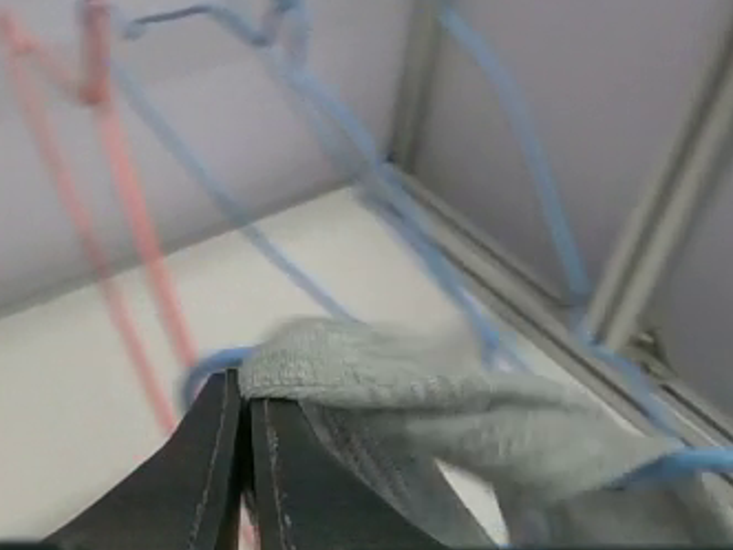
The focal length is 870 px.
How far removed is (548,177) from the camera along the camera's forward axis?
0.87 meters

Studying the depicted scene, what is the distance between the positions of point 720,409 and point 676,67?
303mm

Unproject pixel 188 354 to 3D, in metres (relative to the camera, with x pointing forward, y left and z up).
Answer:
(0.734, 0.154, -0.069)

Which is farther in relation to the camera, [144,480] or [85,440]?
[85,440]

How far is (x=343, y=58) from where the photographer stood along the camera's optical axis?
88.7cm

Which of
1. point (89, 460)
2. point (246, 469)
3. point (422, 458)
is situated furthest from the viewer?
point (89, 460)

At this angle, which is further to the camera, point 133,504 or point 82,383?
point 82,383

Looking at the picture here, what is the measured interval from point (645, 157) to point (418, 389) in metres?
0.71

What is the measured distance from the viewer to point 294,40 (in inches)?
32.40

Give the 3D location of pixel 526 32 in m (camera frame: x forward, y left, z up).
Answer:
(0.843, -0.148, 0.228)

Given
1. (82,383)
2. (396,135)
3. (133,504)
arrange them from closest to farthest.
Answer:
(133,504), (82,383), (396,135)

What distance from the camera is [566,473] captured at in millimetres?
148

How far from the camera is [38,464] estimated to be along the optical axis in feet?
2.13

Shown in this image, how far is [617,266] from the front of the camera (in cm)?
72.3

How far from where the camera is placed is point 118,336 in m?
0.76

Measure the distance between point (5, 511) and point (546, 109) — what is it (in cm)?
60.3

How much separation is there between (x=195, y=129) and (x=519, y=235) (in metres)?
0.36

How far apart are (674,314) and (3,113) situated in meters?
0.60

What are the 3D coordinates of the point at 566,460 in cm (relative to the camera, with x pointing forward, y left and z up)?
(14.8, -3.3, -3.1)

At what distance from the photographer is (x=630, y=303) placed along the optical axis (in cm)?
72.8

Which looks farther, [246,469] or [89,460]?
[89,460]

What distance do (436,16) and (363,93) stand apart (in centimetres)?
10.7

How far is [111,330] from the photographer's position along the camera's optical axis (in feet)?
2.51
